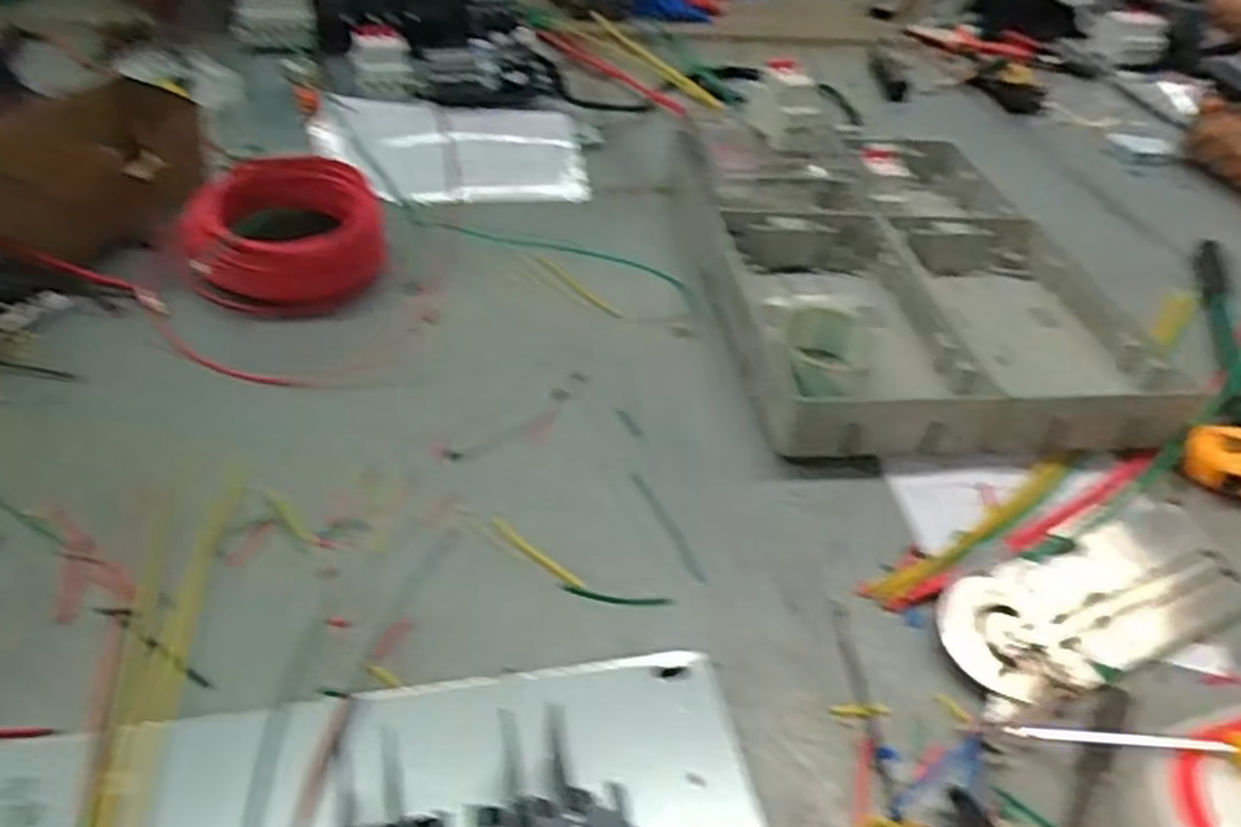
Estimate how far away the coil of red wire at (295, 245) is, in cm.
89.3
